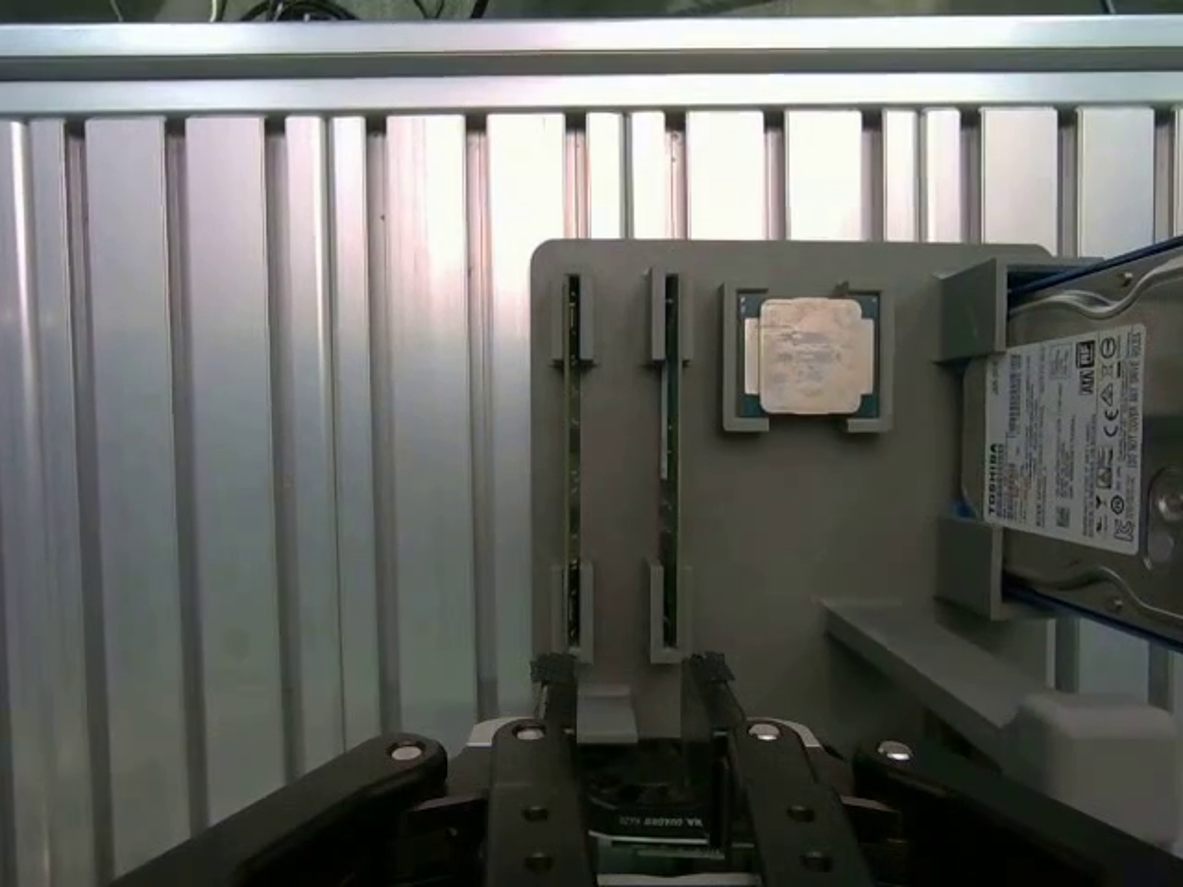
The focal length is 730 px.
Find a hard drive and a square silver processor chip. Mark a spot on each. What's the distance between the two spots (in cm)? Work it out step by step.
Hard drive: at (1074, 414), depth ≈ 21.5 cm
Square silver processor chip: at (816, 340), depth ≈ 27.1 cm
Difference in the image plane ≈ 6.7 cm
Depth difference = 27.1 - 21.5 = 5.6 cm
Total distance = sqrt(difference in the image plane^2 + depth difference^2) = sqrt(6.7^2 + 5.6^2) = 8.7 cm
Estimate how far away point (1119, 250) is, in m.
0.293
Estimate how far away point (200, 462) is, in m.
0.290
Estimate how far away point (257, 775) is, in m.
0.293
